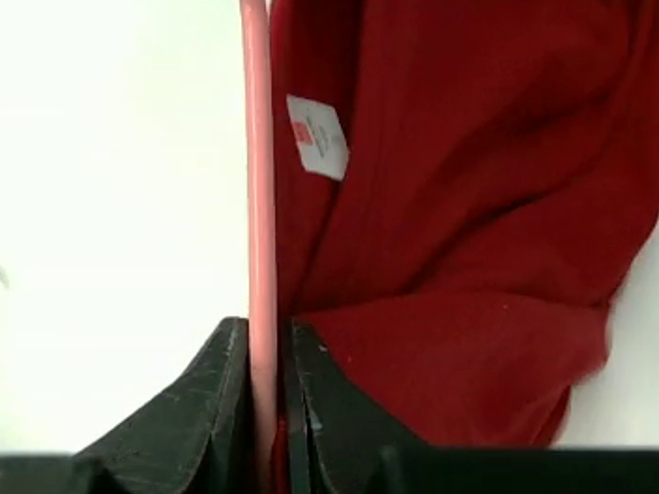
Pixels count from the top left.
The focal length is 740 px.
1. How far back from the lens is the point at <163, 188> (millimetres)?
488 millimetres
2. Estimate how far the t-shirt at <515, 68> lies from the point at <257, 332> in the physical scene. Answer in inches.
10.9 inches
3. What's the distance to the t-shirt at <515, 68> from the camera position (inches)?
14.3 inches
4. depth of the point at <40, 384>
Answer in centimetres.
48.6 centimetres
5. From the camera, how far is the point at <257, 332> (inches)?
4.9 inches
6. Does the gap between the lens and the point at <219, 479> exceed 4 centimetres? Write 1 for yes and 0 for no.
1
